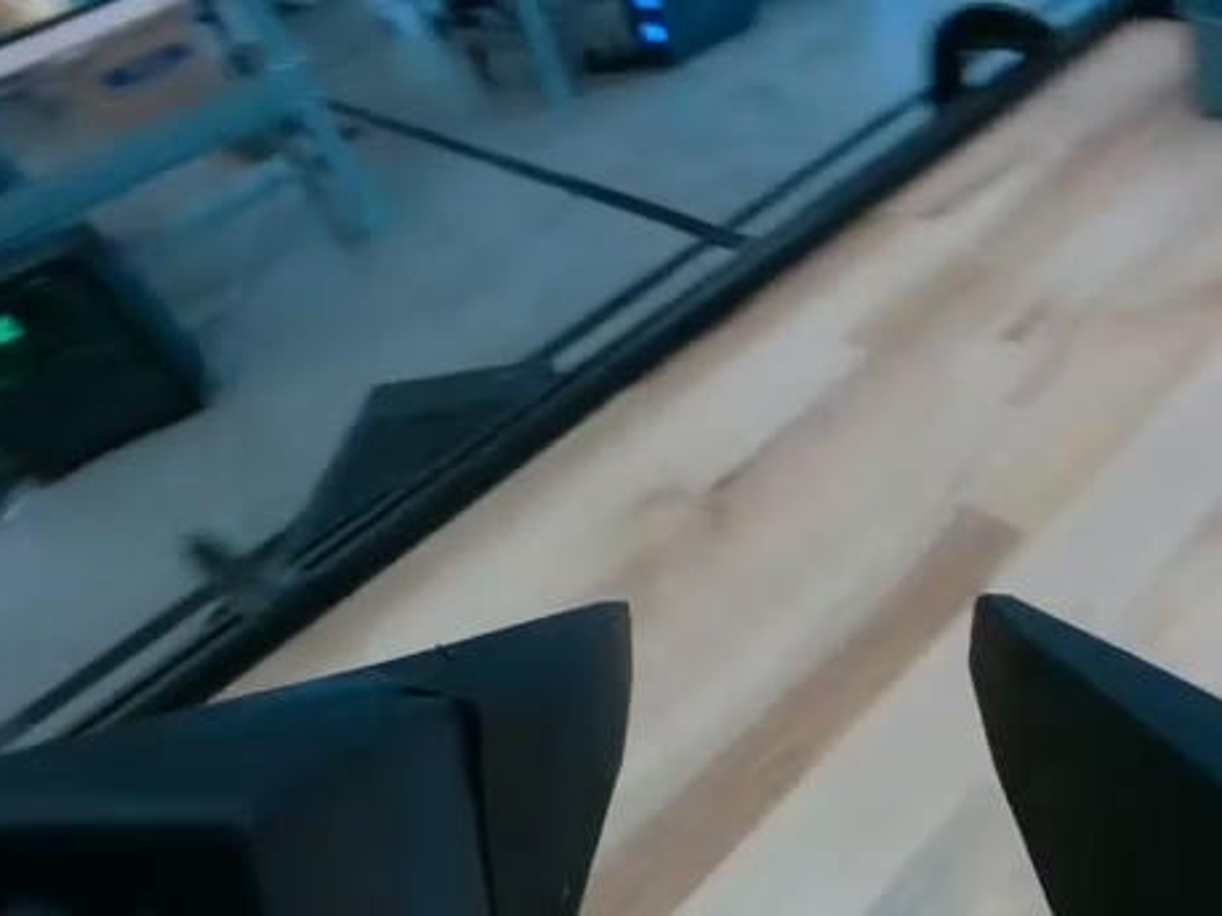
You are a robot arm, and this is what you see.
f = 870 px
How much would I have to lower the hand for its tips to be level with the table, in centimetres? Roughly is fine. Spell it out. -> Eighteen centimetres.
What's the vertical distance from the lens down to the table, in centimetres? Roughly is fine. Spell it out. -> Twenty-seven centimetres.
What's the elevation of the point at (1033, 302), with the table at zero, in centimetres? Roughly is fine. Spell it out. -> Zero centimetres.
